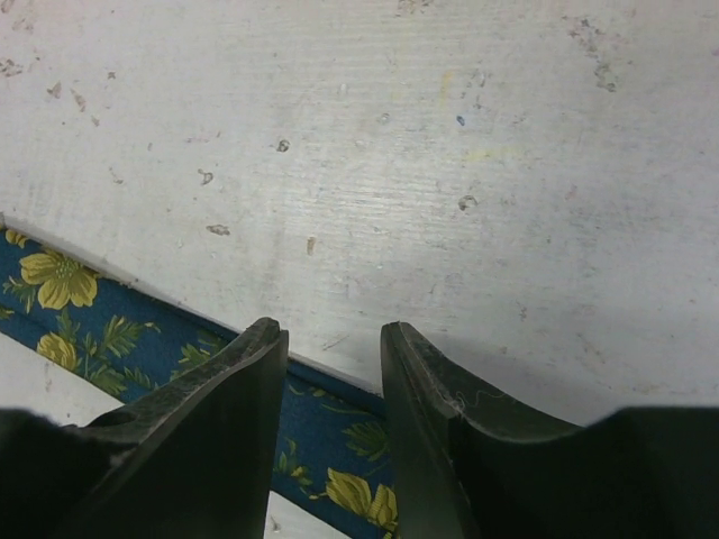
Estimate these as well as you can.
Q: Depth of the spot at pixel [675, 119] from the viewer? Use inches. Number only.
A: 6.6
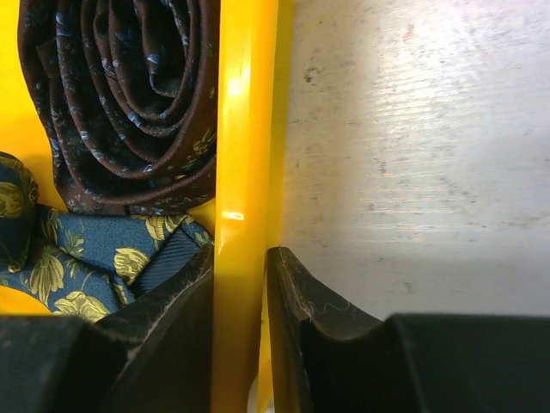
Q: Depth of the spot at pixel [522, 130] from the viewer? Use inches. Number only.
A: 4.6
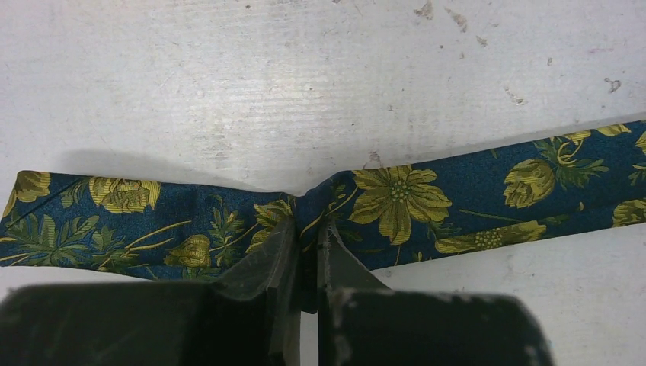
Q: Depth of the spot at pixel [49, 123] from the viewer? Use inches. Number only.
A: 5.8
